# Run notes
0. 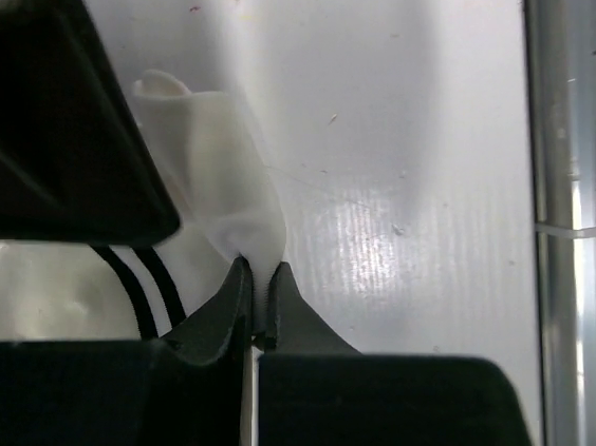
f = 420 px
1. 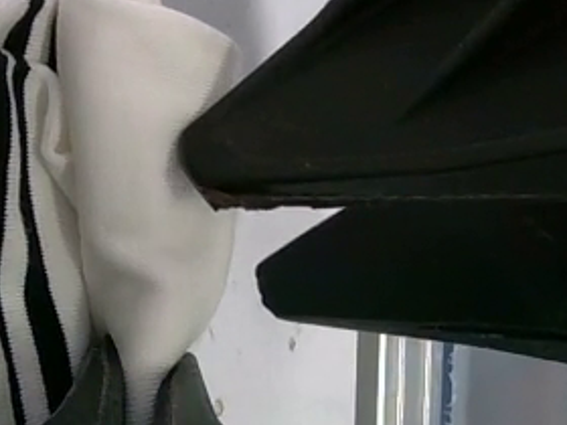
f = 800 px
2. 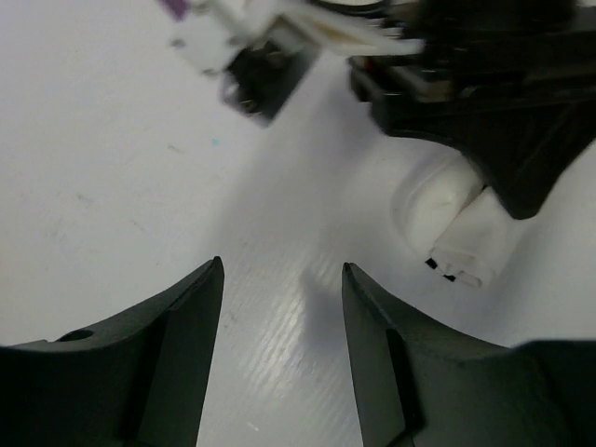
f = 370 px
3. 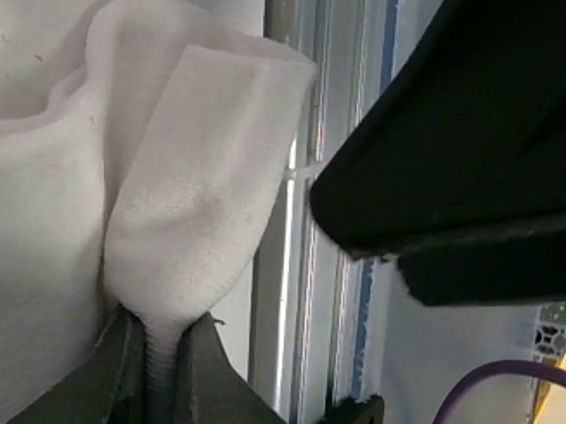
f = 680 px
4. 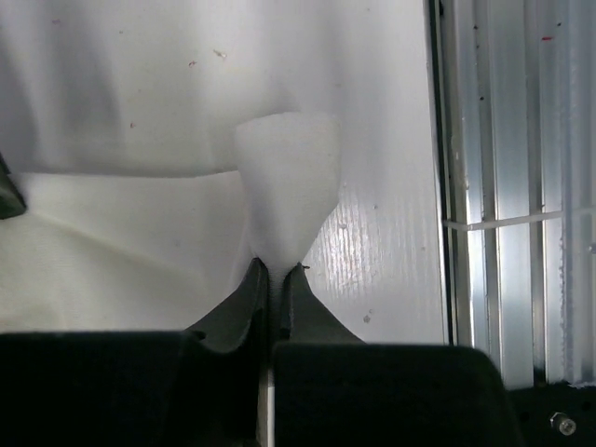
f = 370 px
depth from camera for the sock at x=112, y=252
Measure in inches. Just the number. 7.3
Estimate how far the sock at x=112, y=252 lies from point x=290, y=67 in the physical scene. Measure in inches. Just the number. 5.2
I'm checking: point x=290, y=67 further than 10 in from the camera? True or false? False.
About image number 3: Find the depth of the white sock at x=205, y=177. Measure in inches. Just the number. 5.3
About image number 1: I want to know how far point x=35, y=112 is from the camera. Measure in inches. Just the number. 5.1
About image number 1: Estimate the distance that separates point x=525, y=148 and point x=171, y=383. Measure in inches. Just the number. 2.4
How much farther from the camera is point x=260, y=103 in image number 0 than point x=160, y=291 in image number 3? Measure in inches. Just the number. 0.9
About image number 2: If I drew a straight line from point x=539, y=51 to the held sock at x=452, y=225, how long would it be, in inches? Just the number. 4.9
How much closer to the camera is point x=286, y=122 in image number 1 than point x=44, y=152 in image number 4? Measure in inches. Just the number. 2.1
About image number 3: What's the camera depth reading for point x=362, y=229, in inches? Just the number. 4.4
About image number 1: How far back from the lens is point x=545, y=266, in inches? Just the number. 6.2
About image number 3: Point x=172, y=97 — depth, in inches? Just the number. 5.6
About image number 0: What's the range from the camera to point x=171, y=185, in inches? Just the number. 5.5
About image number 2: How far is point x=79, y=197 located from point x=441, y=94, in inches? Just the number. 11.1
